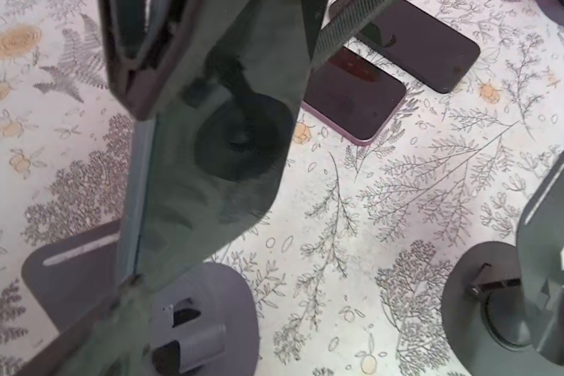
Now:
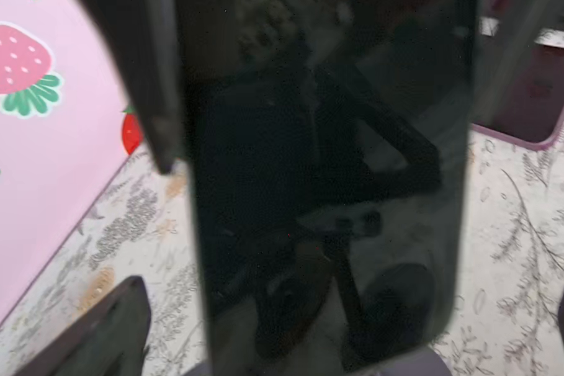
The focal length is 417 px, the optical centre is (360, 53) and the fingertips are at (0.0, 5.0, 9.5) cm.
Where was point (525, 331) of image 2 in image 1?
[316, 268]
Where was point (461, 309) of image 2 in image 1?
[271, 247]
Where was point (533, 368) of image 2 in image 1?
[315, 294]
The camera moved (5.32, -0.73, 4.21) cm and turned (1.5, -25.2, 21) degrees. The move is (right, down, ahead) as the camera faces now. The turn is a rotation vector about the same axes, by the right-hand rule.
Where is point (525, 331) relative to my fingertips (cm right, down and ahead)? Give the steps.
In image 1: (316, 268)
Lens distortion: small, but non-square pixels can throw off triangulation
Estimated depth ≈ 19.6 cm
Right of the camera ≈ 7.8 cm
Down from the camera ≈ 12.2 cm
Offset = (right, down, depth) - fingertips = (7.8, 12.2, 19.6) - (0.0, 5.0, 9.5) = (7.8, 7.2, 10.1) cm
Between the fingers? no
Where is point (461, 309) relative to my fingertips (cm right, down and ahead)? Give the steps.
In image 1: (271, 247)
Lens distortion: small, but non-square pixels can throw off triangulation
Estimated depth ≈ 21.4 cm
Right of the camera ≈ 5.2 cm
Down from the camera ≈ 12.3 cm
Offset = (right, down, depth) - fingertips = (5.2, 12.3, 21.4) - (0.0, 5.0, 9.5) = (5.2, 7.3, 11.9) cm
Between the fingers? no
